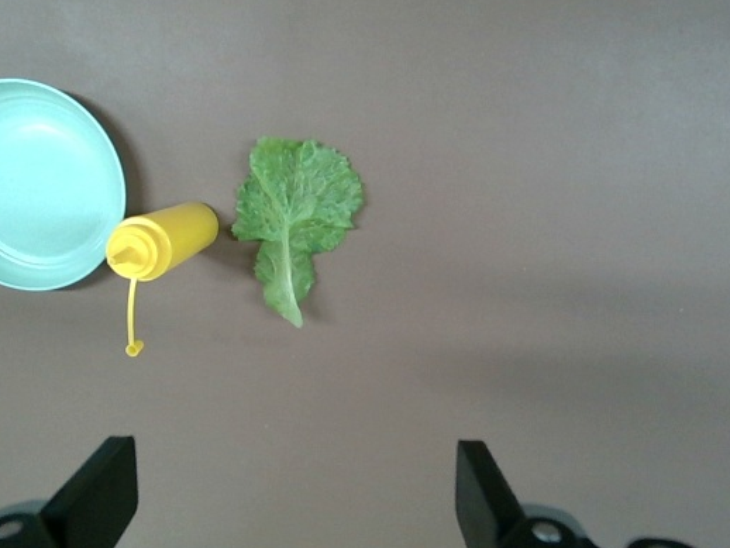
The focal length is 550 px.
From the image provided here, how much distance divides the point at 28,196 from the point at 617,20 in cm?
56.9

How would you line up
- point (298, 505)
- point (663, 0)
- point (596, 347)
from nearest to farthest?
point (663, 0) → point (596, 347) → point (298, 505)

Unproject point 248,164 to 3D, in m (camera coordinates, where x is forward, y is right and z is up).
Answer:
(0.508, -0.110, 0.104)

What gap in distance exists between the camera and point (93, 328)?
0.549 meters

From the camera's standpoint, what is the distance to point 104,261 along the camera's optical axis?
0.532 meters

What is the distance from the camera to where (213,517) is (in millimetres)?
597

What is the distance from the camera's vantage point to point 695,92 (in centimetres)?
48.8

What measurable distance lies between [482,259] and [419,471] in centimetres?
23.3

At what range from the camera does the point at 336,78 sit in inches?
19.26

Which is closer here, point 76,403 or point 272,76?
point 272,76

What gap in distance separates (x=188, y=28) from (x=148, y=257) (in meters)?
0.236

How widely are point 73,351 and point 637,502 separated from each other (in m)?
0.606

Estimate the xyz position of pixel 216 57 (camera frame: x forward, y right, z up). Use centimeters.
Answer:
(48.6, -13.7, 19.9)

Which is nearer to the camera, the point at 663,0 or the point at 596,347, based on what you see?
the point at 663,0

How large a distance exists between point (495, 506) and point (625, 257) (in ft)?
1.525

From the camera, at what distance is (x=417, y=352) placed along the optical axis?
54.9cm

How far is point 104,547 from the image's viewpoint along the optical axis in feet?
0.423

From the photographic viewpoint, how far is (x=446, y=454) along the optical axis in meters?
0.575

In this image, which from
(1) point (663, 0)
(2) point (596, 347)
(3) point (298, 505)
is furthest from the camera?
(3) point (298, 505)

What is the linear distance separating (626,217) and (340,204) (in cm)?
26.6

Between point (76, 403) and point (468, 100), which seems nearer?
point (468, 100)

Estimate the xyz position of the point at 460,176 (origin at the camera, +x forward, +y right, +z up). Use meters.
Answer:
(0.508, 0.088, 0.090)

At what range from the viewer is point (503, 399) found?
559 millimetres
